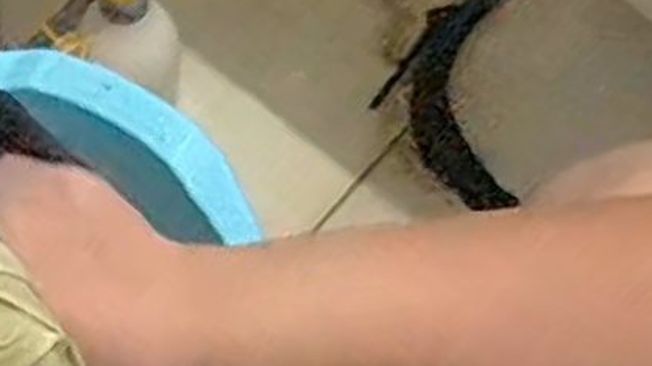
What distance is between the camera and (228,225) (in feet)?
1.646

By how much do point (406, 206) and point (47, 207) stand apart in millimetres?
583

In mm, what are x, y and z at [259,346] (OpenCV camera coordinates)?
(-24, 58, 367)

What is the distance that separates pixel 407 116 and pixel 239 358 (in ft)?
2.120

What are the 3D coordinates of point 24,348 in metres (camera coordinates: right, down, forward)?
(-0.072, 0.040, 0.240)

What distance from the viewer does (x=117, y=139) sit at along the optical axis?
50.6 centimetres

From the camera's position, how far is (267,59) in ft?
3.831

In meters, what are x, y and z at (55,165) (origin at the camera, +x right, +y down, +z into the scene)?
(-0.101, -0.007, 0.380)

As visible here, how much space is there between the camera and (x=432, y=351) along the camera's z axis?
0.368 metres

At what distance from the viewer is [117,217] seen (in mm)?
378

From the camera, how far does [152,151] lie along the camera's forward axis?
501 mm

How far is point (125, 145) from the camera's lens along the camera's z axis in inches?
19.89

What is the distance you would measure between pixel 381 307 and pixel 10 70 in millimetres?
252

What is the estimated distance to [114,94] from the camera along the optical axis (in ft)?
1.675

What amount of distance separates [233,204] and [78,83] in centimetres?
10.1

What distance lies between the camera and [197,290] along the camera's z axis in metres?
0.370
